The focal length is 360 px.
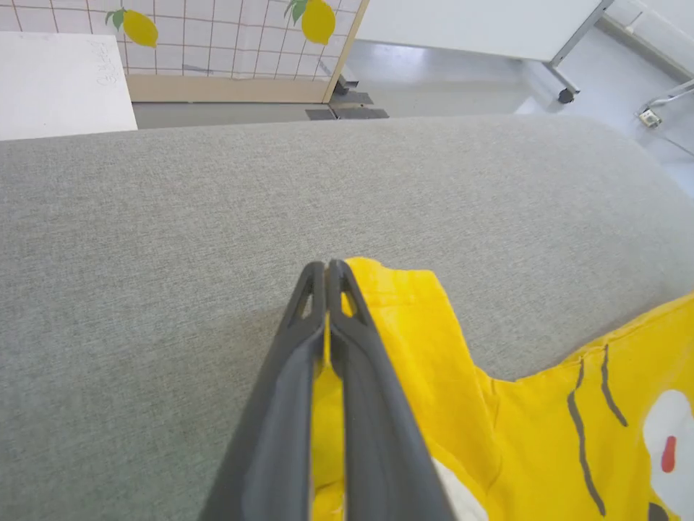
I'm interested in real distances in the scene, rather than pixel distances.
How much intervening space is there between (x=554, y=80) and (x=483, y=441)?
6.196ft

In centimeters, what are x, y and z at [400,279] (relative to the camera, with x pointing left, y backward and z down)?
(-3.0, -20.3, 1.1)

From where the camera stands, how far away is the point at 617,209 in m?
0.389

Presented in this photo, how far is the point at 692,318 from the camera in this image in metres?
0.276

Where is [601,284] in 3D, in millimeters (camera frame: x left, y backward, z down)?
(-206, -302, 19)

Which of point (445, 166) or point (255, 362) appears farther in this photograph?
point (445, 166)

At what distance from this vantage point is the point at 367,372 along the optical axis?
0.233ft

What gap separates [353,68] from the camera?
3.493 ft

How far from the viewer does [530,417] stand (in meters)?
0.201

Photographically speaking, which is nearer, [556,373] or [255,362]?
[255,362]

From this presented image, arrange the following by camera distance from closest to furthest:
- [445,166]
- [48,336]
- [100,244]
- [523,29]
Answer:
[48,336], [100,244], [445,166], [523,29]

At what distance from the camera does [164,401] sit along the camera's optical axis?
142mm

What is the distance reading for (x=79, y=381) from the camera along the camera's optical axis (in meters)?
0.133

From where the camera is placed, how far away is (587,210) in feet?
1.181

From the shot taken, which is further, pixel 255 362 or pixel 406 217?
pixel 406 217

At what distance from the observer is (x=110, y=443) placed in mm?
128

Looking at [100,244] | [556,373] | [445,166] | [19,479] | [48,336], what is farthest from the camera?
[445,166]

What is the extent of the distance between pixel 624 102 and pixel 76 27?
98.11 inches

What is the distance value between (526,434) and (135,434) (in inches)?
7.44

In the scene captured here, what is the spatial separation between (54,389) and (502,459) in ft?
0.671

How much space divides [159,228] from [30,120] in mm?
418

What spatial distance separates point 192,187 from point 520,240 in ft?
0.807

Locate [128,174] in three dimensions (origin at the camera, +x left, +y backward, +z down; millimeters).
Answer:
(128, -193, -51)
